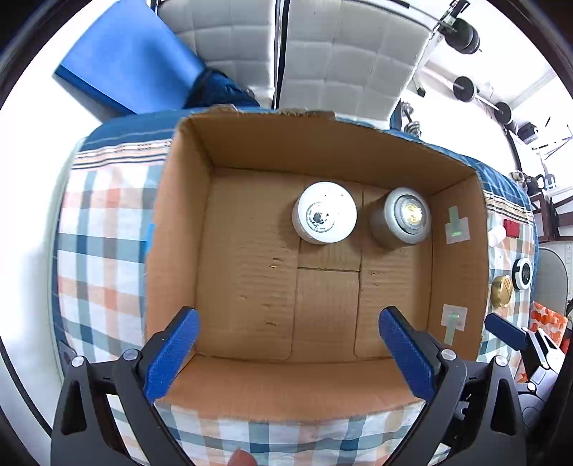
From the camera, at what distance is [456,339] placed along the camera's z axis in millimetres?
197

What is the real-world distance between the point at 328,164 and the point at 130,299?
311mm

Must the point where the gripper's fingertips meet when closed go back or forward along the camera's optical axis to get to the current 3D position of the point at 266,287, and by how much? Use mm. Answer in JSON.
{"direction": "forward", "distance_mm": 121}

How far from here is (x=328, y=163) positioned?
0.782ft

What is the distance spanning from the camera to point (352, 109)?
619mm

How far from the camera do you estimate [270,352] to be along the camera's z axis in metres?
0.242

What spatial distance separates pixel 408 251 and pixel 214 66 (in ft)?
2.555

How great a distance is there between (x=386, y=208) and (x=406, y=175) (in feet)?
0.209

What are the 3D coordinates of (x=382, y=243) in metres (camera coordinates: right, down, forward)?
(0.121, 0.000, 0.261)

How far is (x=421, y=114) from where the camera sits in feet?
3.885

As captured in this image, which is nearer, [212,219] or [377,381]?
[377,381]

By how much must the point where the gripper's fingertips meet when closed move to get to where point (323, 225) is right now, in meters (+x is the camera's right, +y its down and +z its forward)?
(0.039, -0.054, 0.097)

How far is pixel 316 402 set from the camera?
160 millimetres

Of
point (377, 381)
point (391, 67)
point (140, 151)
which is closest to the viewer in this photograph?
point (377, 381)

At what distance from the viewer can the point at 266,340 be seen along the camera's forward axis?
243 millimetres

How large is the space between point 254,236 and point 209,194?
7.8 centimetres

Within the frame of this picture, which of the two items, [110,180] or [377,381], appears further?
[110,180]

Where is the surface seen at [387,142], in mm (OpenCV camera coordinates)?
(98, -99, 183)

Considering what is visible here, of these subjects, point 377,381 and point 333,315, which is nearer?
point 377,381

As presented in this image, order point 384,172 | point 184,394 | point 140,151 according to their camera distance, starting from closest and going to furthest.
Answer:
1. point 184,394
2. point 384,172
3. point 140,151

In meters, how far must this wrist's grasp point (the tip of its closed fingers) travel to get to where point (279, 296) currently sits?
0.125

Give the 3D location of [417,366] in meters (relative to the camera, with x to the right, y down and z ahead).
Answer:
(0.052, 0.049, 0.067)

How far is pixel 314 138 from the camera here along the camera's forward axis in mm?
193

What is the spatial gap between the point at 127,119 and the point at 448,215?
0.547 m

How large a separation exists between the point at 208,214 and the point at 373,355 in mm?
280

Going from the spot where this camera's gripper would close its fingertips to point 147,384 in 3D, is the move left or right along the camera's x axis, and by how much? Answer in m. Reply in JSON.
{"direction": "left", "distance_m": 0.051}

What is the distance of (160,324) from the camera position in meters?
0.156
